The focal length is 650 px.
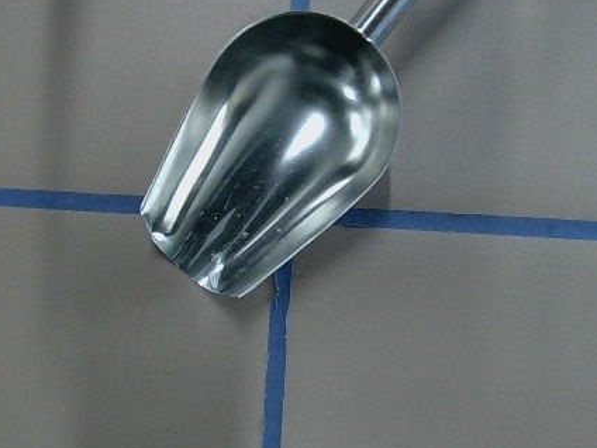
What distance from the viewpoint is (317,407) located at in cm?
33.9

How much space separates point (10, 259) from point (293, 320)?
15.7 centimetres

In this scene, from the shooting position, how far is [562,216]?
344 millimetres

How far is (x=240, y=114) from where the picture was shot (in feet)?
1.070

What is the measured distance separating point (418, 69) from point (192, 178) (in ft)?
0.437

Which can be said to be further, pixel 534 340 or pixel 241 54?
pixel 534 340

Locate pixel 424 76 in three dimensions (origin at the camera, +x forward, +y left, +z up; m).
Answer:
(0.350, -0.067, 0.078)

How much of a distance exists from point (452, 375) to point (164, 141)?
0.640 feet

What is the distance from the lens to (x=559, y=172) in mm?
346

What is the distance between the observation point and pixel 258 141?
0.327m

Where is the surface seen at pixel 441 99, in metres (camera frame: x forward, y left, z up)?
(0.349, -0.075, 0.066)

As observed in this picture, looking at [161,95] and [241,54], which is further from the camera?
[161,95]

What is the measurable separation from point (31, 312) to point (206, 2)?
193 millimetres

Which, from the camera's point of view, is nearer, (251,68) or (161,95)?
(251,68)

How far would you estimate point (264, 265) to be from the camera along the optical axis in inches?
12.76

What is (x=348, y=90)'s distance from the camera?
1.060ft

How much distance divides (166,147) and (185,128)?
3.1 cm

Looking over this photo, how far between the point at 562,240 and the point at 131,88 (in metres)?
0.241

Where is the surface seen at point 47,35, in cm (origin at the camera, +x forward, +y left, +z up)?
(35.3, 14.0, 10.5)

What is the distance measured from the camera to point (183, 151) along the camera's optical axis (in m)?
0.326

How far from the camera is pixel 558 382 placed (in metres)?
0.339
